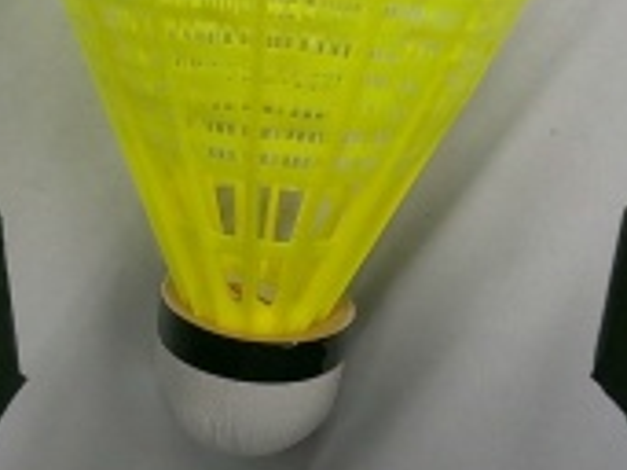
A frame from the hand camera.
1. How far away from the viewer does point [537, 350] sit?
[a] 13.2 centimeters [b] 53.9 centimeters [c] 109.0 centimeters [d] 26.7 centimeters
[a]
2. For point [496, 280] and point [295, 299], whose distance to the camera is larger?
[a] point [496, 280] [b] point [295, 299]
[a]
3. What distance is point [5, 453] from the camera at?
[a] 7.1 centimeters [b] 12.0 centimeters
[b]
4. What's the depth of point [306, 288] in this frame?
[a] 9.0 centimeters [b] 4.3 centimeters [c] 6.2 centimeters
[a]
